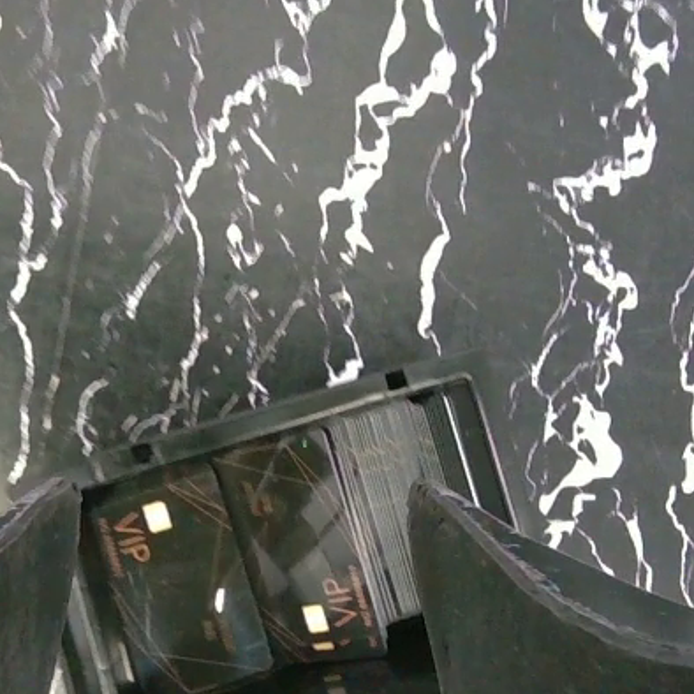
Measured along the approach axis, the fingertips are short of the dark credit card at (162,527) by 6.7 centimeters.
For alignment with the dark credit card at (162,527), the direction of travel is left.
